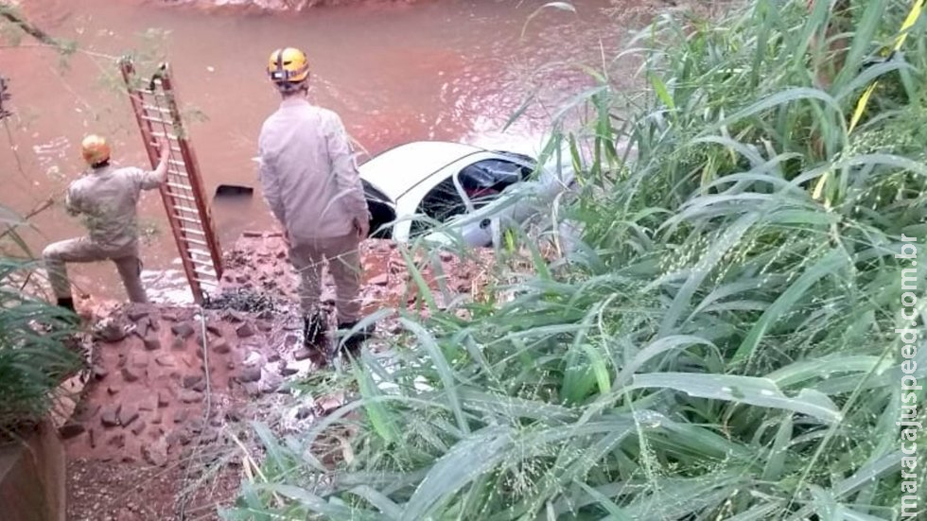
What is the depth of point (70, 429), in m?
3.387
